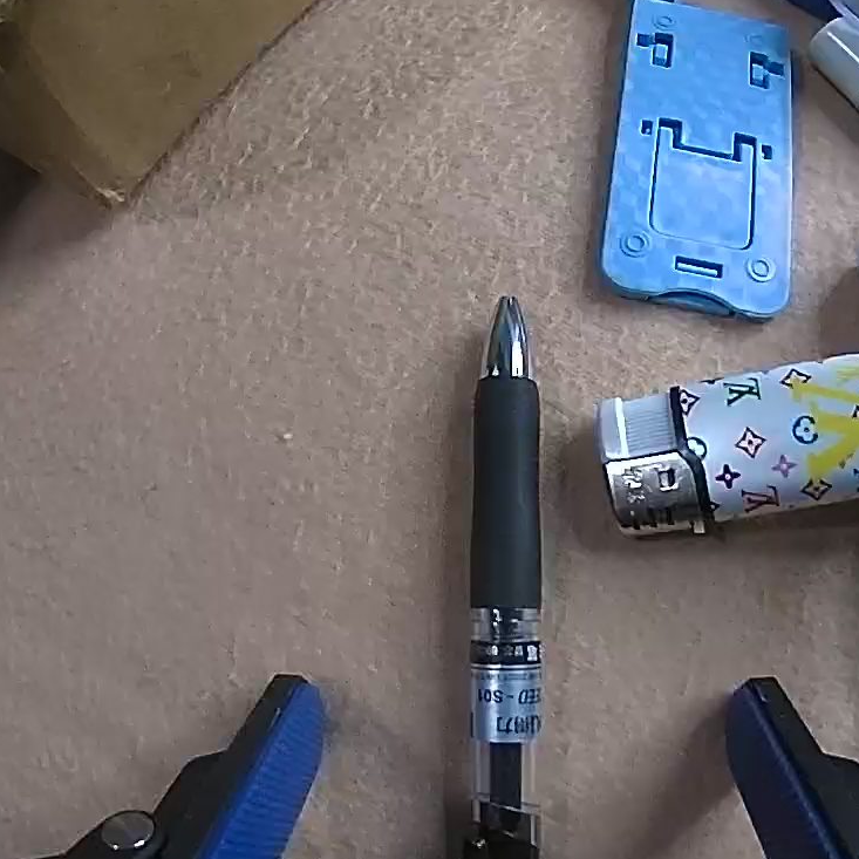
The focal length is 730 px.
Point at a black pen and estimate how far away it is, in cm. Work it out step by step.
Pixel: (504, 625)
Opposite edges: (471, 695), (542, 696)
Size in the image = √((542 − 471)² + (696 − 695)²) = 71 px
True size ≈ 1.1 cm
Depth = focal length × true size / size in the image = 730 × 1.1 / 71 = 11.3 cm
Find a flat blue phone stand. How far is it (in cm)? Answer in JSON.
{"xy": [701, 156], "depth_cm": 12.8}
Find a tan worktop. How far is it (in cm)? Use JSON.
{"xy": [50, 449], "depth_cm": 12.5}
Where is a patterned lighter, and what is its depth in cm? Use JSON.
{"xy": [847, 431], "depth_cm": 10.3}
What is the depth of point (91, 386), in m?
0.13
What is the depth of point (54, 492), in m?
0.12
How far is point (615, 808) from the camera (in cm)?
11.6
